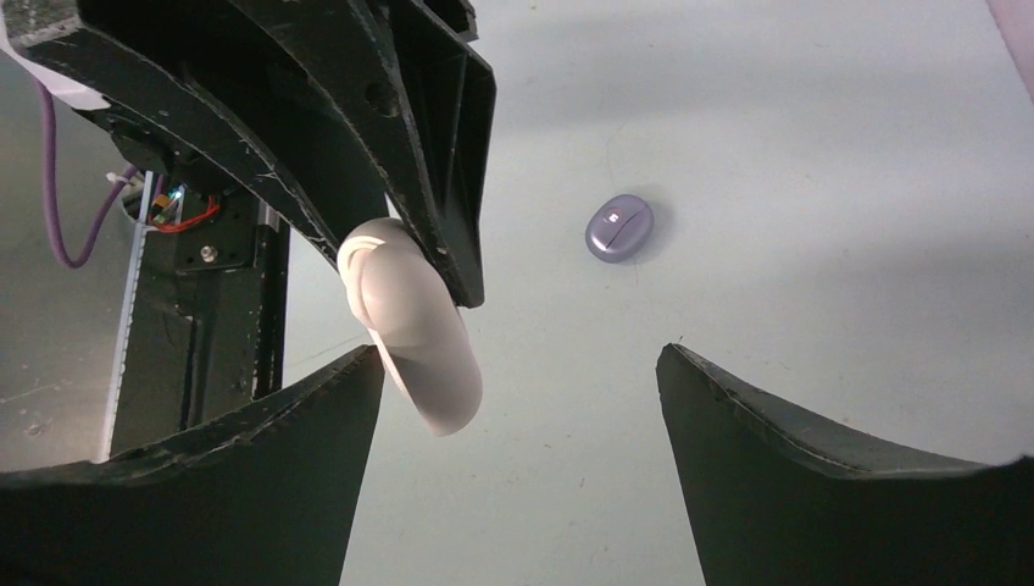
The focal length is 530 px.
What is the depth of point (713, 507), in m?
0.11
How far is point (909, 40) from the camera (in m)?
0.52
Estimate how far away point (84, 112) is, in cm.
36.9
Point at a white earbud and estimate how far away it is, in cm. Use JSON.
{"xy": [400, 302], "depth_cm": 14.1}
